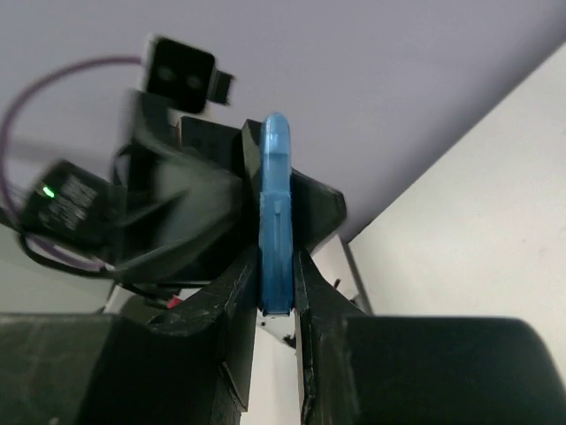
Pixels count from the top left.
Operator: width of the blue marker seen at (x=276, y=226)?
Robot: 1.1 cm.
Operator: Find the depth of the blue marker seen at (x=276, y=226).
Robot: 13.0 cm.
